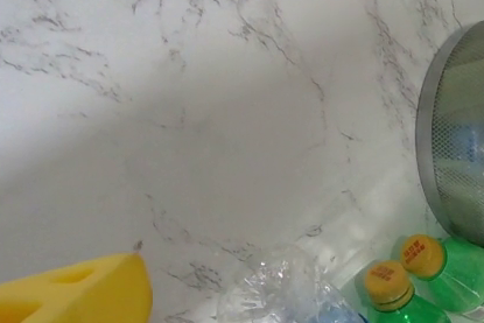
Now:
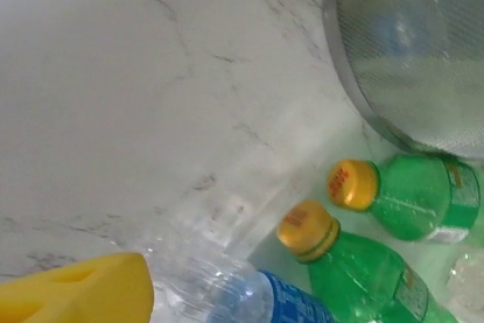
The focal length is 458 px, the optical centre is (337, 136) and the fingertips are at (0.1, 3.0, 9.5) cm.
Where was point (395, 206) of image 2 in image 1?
[451, 281]
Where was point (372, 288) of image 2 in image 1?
out of view
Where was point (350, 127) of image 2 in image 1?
[417, 208]
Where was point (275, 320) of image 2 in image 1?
out of view
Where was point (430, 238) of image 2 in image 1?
[469, 313]
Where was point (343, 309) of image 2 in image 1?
out of view
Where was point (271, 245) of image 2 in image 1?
[349, 293]
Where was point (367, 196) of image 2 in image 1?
[434, 268]
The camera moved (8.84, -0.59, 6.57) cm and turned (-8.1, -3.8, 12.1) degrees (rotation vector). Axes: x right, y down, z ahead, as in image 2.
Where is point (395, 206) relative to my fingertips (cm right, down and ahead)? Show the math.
Same point in image 1: (451, 281)
Lens distortion: small
Corrected for the turn = (451, 281) rotated by (8.1, 3.8, -12.1) degrees = (501, 185)
Shift in x = 501 - 395 = 106 px
Pixels from centre = 501 - 337 = 164 px
Depth = (focal length * move right - pixels from centre * move ahead) / shift = (458 * 8.84 - 164 * 6.57) / 106 = (4048.72 - 1077.48) / 106 = 2971.24 / 106 = 28.0 cm
Right of the camera = (x - centre x) * depth / focal length = (395 - 337) * 28.0 / 458 = 3.5 cm
Down from the camera = (y - centre y) * depth / focal length = (206 - 136) * 28.0 / 458 = 4.3 cm
From the fingertips = (right, down, depth) - fingertips = (3.5, 4.3, 28.0) - (0.1, 3.0, 9.5) = (3.4, 1.3, 18.5) cm
If I closed now, would that point be between the fingertips? no
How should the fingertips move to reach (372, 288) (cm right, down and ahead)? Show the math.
Same point in image 1: out of view, so can't triangulate
Estimated depth ≈ 25.5 cm
Right of the camera = (x - centre x) * depth / focal length = (372 - 337) * 25.5 / 458 = 1.9 cm
Down from the camera = (y - centre y) * depth / focal length = (288 - 136) * 25.5 / 458 = 8.5 cm
From the fingertips = (right, down, depth) - fingertips = (1.9, 8.5, 25.5) - (0.1, 3.0, 9.5) = (1.8, 5.5, 16.0) cm
If I closed now, would that point be between the fingertips? no
